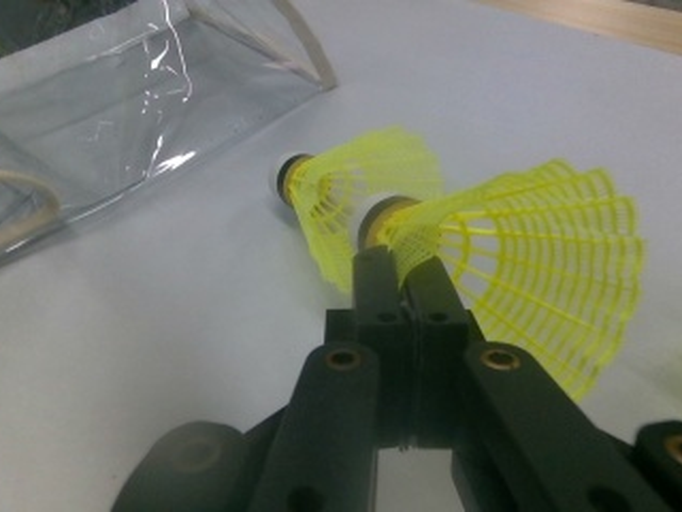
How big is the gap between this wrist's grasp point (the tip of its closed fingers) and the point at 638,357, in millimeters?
105

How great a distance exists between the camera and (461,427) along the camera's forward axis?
0.074 meters

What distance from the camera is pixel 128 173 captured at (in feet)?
0.890

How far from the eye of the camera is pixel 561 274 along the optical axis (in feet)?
0.405

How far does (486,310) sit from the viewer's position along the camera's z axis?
14.6cm

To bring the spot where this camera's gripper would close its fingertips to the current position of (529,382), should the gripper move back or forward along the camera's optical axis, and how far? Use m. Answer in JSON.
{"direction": "back", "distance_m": 0.046}

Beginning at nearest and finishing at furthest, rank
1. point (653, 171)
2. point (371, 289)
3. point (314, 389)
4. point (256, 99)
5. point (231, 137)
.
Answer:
1. point (314, 389)
2. point (371, 289)
3. point (653, 171)
4. point (231, 137)
5. point (256, 99)

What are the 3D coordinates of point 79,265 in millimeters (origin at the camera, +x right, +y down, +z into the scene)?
(-128, 5, 228)

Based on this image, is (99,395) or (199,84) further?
(199,84)

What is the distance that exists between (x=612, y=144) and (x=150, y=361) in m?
0.237

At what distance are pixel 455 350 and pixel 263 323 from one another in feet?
0.406

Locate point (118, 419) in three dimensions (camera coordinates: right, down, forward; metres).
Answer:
(-0.082, 0.060, 0.172)

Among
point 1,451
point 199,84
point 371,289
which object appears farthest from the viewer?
point 199,84

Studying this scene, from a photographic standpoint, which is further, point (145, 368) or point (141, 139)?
point (141, 139)

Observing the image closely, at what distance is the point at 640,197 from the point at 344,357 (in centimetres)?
18.9

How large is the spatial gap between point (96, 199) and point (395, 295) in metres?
0.226

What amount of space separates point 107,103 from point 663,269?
1.146 feet

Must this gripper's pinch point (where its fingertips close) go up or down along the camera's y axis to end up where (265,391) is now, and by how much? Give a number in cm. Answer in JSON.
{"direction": "down", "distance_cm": 4.1}

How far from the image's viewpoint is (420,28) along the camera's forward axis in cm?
33.5

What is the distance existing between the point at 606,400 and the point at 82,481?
0.178 meters

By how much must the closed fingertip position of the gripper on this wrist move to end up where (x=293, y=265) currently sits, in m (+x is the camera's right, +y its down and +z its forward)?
(-0.033, -0.004, 0.095)

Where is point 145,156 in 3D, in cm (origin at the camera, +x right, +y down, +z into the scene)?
(-11.7, -6.0, 28.0)

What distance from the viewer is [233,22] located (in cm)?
37.5

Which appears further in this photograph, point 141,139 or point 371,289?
point 141,139

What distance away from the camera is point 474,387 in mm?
67

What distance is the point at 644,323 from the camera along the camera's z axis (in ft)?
0.536

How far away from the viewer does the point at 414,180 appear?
190 millimetres
